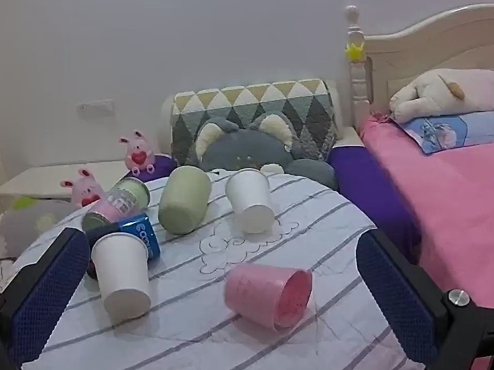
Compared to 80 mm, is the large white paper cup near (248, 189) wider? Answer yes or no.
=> no
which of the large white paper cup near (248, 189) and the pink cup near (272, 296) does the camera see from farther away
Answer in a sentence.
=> Of the large white paper cup near (248, 189) and the pink cup near (272, 296), the more remote from the camera is the large white paper cup.
